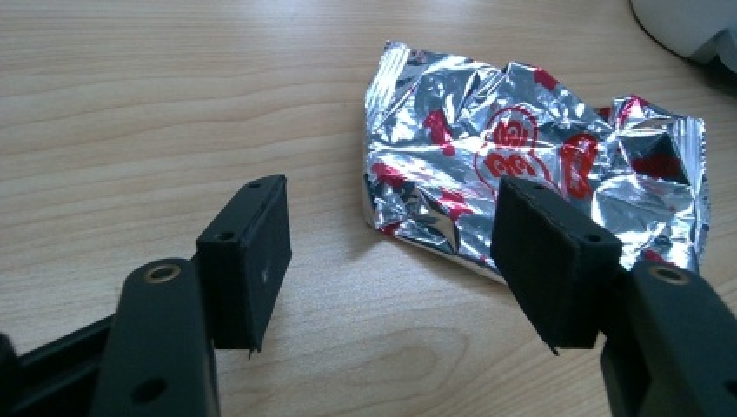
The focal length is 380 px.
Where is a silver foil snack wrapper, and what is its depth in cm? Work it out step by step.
Location: (471, 122)
Endpoints: (366, 147), (708, 205)
Size in pixels = sqrt((708 - 366)^2 + (205 - 147)^2) = 347 px
Real size: about 14.7 cm
Distance from the camera = focal length * real size / size in pixels = 380 * 14.7 / 347 = 16.1 cm
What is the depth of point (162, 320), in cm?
5.9
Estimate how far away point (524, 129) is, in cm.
16.8
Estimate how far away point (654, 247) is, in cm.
14.9
